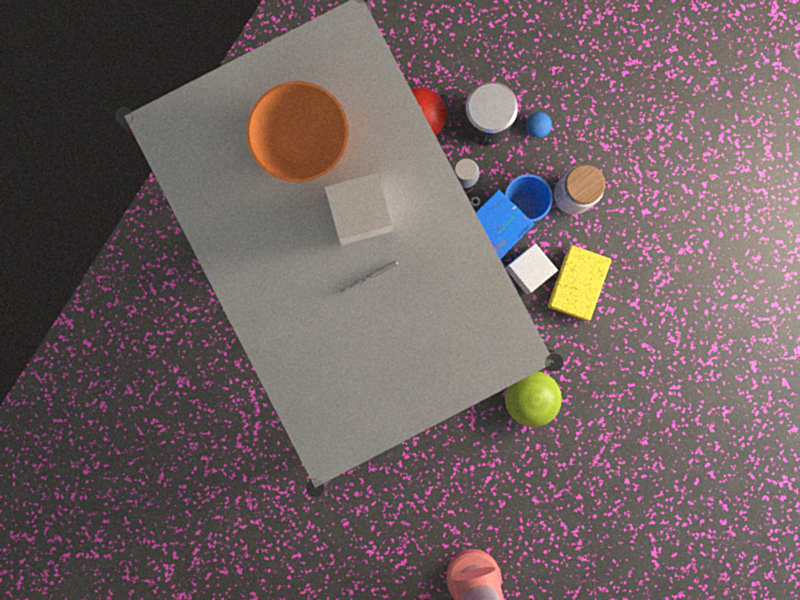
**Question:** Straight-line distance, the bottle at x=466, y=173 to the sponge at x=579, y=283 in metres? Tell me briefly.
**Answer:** approx 0.24 m

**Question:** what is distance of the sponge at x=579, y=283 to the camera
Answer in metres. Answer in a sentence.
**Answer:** It's 1.65 m away.

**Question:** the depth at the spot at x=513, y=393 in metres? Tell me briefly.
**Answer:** Roughly 1.61 m from the viewpoint.

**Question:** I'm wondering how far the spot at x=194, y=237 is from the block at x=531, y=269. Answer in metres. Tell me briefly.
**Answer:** Looks like 0.68 m.

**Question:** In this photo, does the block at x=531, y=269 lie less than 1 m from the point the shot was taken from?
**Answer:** No

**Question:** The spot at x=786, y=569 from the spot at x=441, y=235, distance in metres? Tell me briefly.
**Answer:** Around 0.92 m.

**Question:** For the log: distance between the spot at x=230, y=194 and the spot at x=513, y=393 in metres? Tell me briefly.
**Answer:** About 0.67 m.

